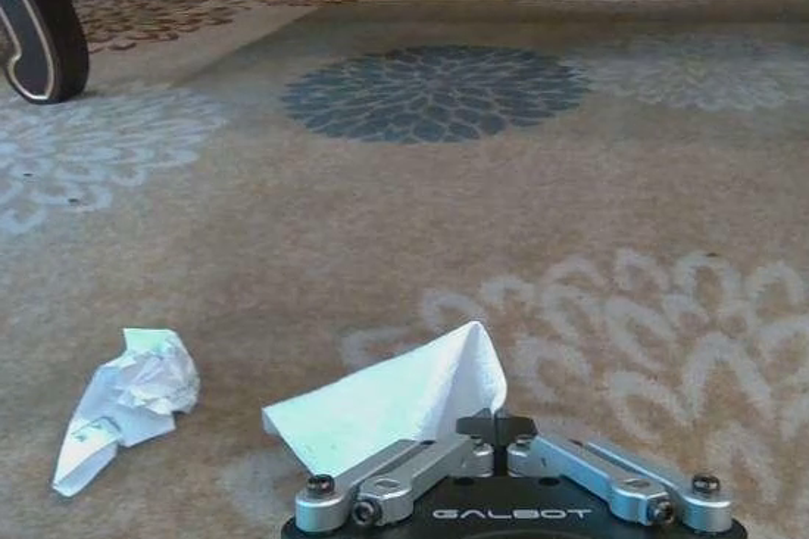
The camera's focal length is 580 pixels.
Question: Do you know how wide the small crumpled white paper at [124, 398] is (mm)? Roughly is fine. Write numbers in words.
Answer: Forty millimetres

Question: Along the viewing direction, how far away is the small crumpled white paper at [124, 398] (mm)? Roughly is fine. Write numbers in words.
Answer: Two hundred sixty-six millimetres

